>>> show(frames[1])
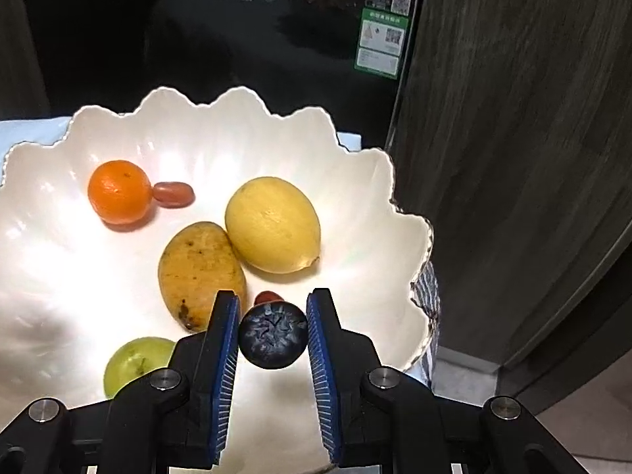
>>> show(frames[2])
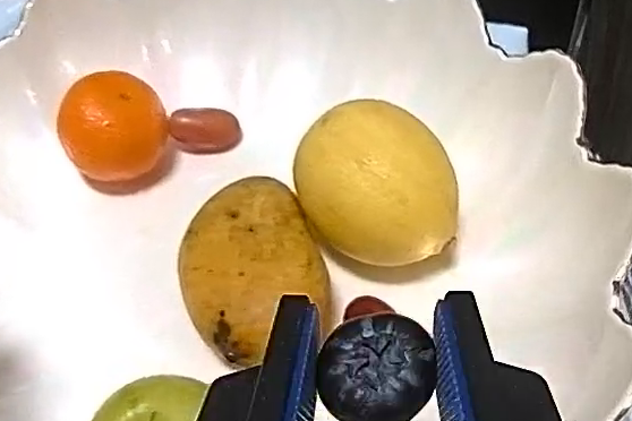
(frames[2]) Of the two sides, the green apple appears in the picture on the left.
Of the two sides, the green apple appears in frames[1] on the left.
